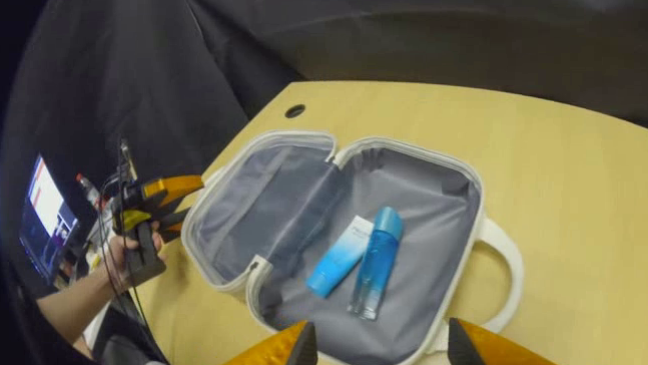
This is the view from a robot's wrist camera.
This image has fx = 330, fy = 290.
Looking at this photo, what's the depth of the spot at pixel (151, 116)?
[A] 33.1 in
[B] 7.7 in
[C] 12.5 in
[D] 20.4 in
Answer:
A
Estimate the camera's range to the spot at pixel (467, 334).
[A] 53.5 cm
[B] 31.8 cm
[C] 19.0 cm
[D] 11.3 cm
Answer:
D
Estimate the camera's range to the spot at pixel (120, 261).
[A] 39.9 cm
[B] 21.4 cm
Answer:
A
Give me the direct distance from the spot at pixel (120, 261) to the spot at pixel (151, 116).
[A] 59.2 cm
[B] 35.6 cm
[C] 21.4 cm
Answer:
A
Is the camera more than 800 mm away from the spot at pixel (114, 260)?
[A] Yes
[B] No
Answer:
B
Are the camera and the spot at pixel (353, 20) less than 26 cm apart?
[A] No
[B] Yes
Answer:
A
